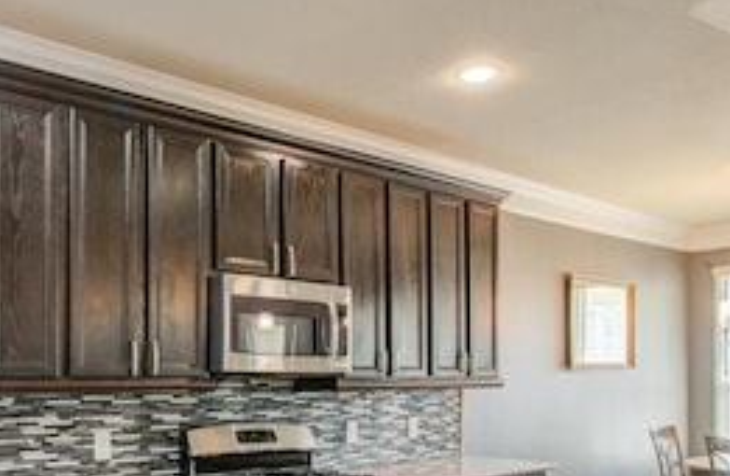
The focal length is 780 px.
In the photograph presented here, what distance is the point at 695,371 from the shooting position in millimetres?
7195

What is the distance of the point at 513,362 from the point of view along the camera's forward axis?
5.42 meters

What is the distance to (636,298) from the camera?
6.67m

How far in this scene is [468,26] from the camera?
3.10 metres

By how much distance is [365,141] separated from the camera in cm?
433

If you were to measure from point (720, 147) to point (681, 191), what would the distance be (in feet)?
3.71

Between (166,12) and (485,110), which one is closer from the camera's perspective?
(166,12)

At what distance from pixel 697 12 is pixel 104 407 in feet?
8.87

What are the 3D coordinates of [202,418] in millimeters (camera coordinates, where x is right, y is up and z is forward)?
(-777, -858, 3554)

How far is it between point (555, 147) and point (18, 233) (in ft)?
10.1

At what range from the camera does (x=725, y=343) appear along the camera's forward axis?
23.2 ft

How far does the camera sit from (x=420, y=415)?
15.6ft

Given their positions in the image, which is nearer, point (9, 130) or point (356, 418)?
point (9, 130)

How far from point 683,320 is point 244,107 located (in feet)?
16.6

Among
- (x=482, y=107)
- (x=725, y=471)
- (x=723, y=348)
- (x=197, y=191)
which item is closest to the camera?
(x=197, y=191)

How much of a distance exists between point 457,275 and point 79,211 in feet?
7.76

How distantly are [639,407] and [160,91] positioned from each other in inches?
191

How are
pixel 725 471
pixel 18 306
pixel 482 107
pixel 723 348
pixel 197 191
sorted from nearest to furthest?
pixel 18 306 → pixel 197 191 → pixel 482 107 → pixel 725 471 → pixel 723 348

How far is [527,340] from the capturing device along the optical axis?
557cm

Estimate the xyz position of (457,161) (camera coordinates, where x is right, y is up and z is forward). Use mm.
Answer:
(520, 427, 4917)

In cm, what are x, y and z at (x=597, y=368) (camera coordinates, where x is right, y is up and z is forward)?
(174, -103, 614)

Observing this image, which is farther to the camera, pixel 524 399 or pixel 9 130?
pixel 524 399

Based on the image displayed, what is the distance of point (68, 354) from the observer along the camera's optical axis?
9.20ft
